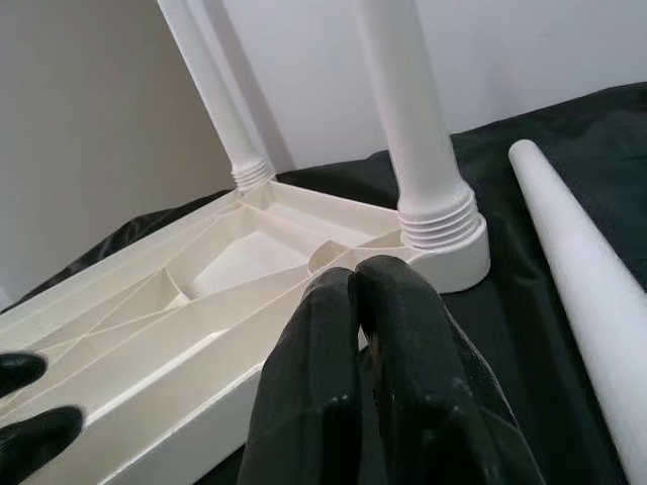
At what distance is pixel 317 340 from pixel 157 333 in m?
0.240

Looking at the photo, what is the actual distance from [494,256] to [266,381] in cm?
20.3

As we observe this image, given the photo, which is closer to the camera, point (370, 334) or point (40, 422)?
point (370, 334)

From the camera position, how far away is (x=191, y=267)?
1.296 ft

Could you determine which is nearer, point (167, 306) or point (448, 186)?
point (448, 186)

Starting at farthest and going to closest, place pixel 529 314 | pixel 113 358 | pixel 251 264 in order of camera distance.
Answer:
pixel 251 264 → pixel 113 358 → pixel 529 314

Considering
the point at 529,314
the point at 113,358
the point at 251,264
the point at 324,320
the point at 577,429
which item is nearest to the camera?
the point at 324,320

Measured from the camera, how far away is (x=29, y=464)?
0.159m

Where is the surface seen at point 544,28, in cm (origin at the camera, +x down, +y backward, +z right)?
(-18.2, -35.5, 19.3)

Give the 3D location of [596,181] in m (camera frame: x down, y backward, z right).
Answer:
(-0.035, -0.259, 0.174)

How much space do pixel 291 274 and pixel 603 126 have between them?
281 mm

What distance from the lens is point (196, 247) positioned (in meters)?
0.412

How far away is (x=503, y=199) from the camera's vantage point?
10.98 inches

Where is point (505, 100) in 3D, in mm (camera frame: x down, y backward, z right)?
(-132, -392, 176)

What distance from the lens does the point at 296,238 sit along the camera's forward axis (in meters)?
0.363

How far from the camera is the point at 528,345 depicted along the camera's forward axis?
173 millimetres

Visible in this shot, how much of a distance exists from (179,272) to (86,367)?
139mm

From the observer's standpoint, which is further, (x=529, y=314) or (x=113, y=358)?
(x=113, y=358)

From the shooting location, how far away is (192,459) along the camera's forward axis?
0.182m

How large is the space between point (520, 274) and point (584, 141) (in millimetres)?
173

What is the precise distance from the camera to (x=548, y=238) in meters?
0.197

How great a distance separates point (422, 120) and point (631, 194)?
0.132m

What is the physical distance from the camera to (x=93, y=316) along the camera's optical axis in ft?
1.159
